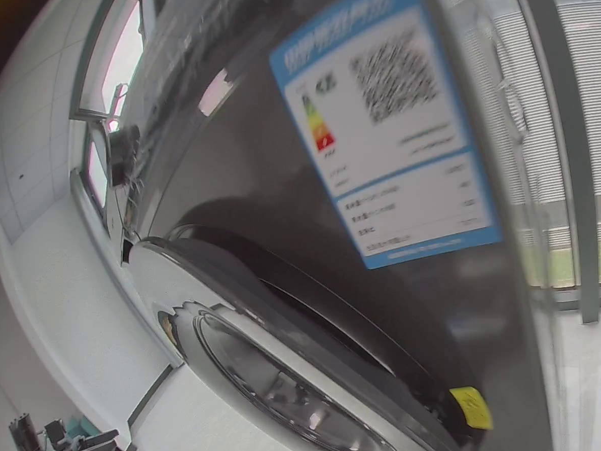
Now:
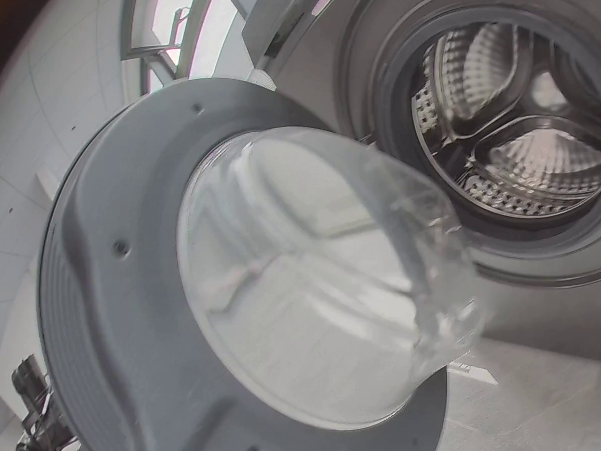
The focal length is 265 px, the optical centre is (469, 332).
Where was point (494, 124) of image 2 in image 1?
hidden
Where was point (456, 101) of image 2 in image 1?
hidden
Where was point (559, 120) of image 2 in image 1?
hidden
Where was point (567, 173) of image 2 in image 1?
hidden
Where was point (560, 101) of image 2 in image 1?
hidden
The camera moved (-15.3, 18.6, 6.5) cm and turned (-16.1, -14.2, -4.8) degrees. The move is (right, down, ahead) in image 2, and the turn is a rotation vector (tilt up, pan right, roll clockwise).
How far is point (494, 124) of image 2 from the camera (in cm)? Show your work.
In image 1: hidden, so can't triangulate
Depth ≈ 48.7 cm
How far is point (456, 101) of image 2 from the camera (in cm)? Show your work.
In image 1: hidden, so can't triangulate
Depth ≈ 47.5 cm
